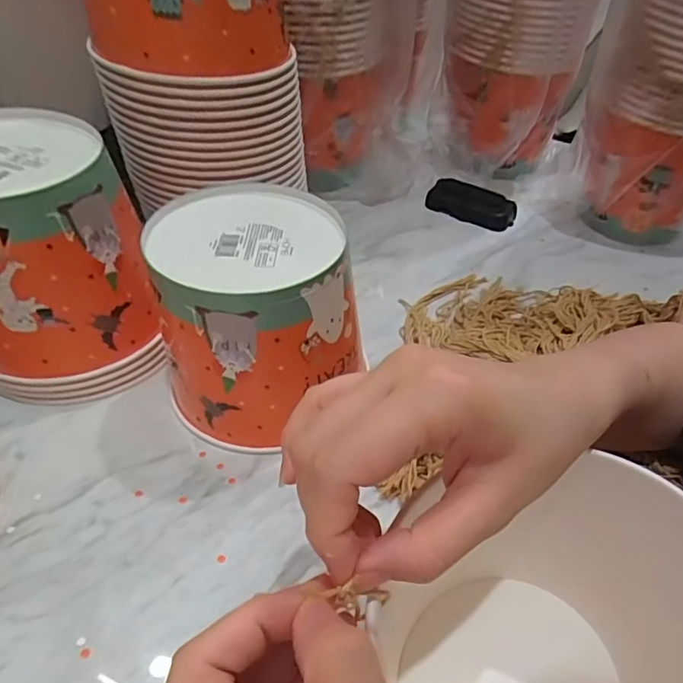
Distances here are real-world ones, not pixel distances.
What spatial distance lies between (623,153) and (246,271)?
415 mm

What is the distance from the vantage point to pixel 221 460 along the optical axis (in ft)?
1.321

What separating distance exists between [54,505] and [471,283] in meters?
0.412

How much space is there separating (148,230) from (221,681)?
0.949 ft

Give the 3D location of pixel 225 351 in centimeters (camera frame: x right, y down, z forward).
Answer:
(-7.2, 1.0, 35.8)

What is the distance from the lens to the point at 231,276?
35.5 cm

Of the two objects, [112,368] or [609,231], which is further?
[609,231]

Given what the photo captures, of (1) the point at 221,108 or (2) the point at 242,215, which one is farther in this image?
(1) the point at 221,108

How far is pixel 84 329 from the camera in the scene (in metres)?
0.420

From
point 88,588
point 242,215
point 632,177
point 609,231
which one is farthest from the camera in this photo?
point 609,231

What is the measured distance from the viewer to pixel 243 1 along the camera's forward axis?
0.447m

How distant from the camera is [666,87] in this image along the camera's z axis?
0.499 meters

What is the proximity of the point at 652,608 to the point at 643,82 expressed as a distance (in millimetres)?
478

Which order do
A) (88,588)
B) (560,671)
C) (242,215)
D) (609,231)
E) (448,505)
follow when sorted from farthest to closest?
(609,231), (242,215), (88,588), (560,671), (448,505)

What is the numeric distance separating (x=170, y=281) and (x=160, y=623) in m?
0.205

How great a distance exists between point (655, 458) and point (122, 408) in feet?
1.334

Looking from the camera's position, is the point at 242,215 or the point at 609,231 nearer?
the point at 242,215

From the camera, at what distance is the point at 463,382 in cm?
17.4

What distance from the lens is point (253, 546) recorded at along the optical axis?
35.3 cm

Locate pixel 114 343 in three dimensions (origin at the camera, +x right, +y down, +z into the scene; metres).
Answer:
(-0.170, 0.006, 0.440)

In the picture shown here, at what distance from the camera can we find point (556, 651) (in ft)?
0.904

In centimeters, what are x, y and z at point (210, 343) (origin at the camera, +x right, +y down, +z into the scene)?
(-8.1, 0.5, 35.7)

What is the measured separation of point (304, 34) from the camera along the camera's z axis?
56.9 cm
